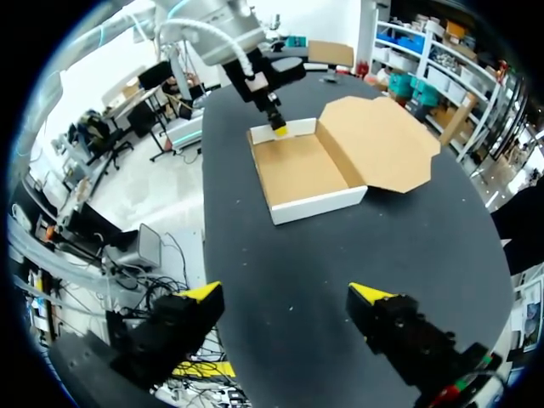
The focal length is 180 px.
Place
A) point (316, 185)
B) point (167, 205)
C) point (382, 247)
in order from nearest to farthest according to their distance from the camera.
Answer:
point (382, 247), point (316, 185), point (167, 205)

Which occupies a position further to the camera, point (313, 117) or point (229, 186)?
point (313, 117)

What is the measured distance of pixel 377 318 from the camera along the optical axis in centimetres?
6.9

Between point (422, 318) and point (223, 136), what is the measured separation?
1.489 feet

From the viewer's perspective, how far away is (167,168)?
1.449 meters

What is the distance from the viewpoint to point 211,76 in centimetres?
207.5

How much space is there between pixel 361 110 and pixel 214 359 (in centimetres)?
115.2

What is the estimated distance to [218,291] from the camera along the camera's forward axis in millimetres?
102

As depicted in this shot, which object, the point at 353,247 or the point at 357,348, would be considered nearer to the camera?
the point at 357,348

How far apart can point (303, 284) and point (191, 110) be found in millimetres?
1790

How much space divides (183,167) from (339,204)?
1639 millimetres

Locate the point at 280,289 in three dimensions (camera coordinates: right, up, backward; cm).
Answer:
(-0.6, -9.1, -21.5)

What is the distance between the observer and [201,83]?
4.462 feet

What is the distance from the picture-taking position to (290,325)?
0.631 feet

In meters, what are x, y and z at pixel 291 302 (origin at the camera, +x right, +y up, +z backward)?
(0.008, -0.105, -0.207)

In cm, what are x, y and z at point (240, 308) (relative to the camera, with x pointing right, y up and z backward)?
(-5.6, -11.7, -20.4)

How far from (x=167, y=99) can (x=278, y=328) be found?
2615 mm

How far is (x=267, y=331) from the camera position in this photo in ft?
0.623

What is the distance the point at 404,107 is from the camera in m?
1.860

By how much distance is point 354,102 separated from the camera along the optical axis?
0.306m

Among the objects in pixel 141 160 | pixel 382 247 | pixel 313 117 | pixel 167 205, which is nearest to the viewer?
pixel 382 247

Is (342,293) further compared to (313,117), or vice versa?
(313,117)

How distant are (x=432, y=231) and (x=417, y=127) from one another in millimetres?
195
